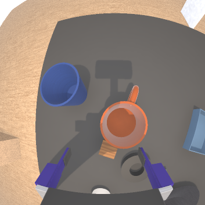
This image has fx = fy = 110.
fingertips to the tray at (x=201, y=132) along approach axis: 4.8cm
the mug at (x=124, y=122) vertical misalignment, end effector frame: 1.9cm up
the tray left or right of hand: right
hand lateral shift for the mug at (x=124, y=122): 4.1cm to the right
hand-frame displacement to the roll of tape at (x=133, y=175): 6.3cm to the right; 8.7cm down; 2.7cm forward
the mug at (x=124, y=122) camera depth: 21.8cm
